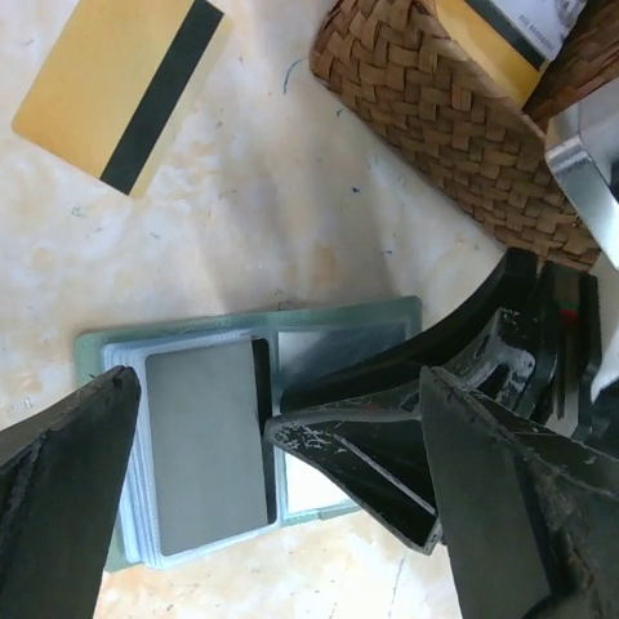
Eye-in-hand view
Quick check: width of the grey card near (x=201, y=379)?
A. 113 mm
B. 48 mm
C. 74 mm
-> B
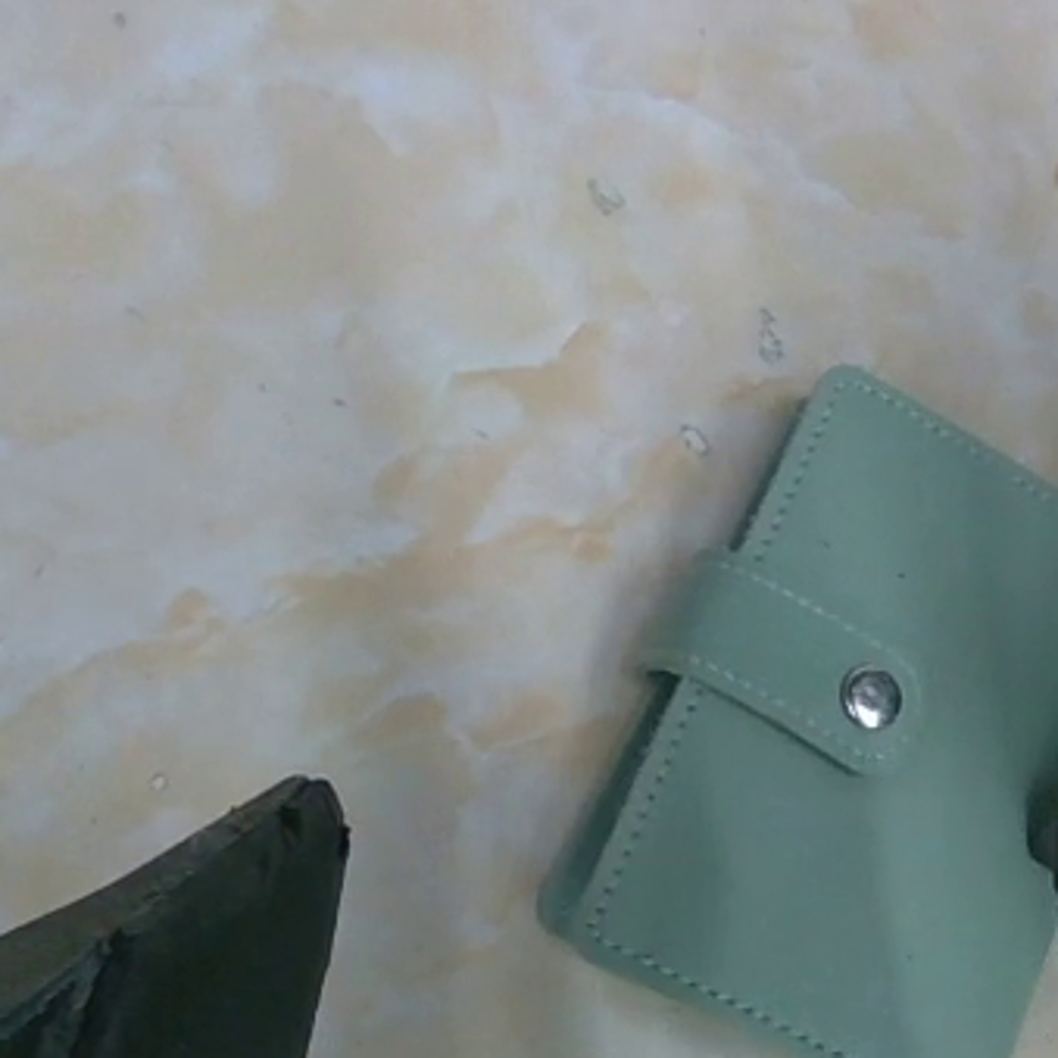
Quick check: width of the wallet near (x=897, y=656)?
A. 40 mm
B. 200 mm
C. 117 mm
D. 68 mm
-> D
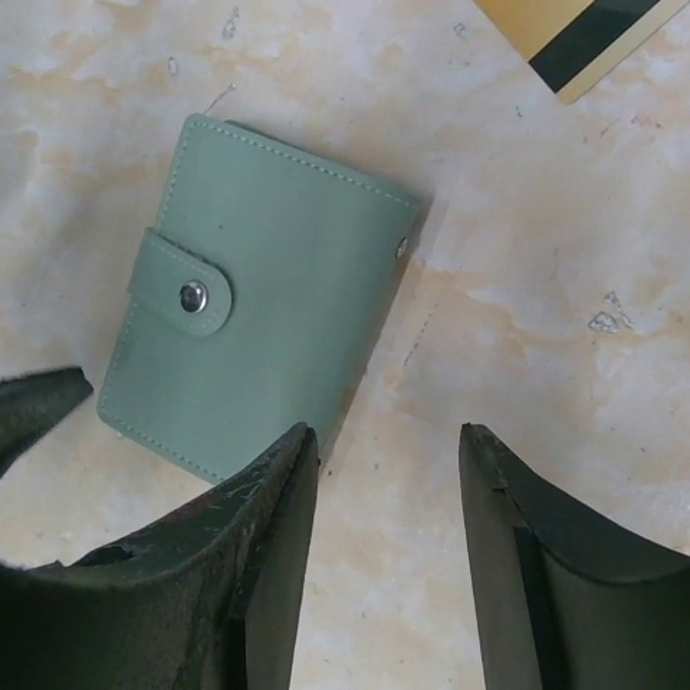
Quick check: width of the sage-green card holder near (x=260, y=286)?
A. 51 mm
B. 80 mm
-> B
